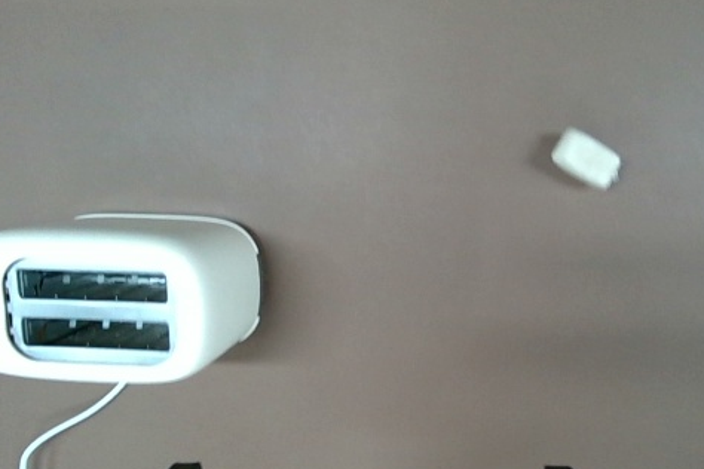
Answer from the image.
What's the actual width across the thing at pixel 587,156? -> 1.6 inches
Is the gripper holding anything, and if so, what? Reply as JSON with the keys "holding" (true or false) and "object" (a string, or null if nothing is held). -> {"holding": false, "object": null}
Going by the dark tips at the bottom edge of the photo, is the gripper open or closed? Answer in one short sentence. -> The gripper is open.
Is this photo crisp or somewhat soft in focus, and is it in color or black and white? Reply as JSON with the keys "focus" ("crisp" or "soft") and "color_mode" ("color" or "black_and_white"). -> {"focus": "soft", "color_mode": "color"}
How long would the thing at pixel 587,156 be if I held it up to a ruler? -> 2.7 inches
